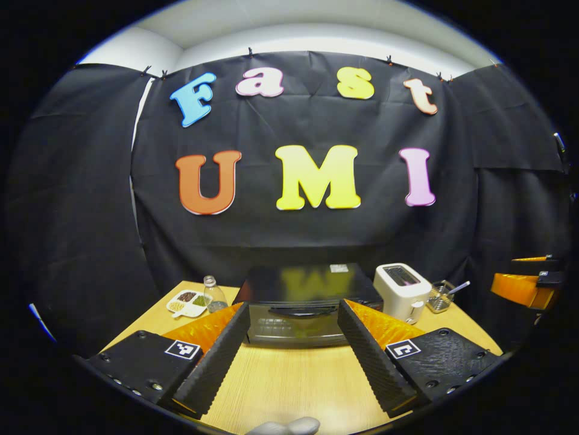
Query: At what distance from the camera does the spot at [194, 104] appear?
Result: 67.4 cm
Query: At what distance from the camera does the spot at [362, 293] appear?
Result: 35.2 cm
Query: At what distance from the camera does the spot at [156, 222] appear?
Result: 72.6 cm
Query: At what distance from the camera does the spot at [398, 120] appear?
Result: 66.0 cm
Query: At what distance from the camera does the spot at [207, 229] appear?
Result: 75.0 cm
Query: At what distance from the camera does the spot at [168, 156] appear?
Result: 70.4 cm
